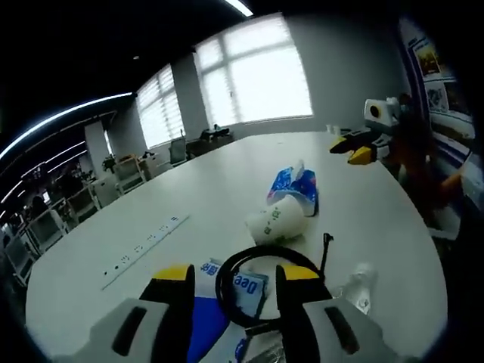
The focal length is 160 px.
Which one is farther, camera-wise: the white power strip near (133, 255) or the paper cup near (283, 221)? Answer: The white power strip
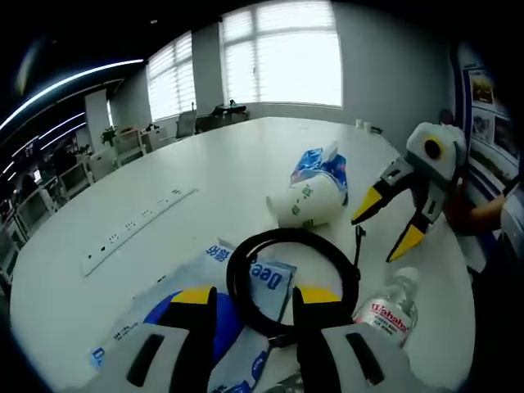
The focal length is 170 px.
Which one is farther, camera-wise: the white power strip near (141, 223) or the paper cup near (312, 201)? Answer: The white power strip
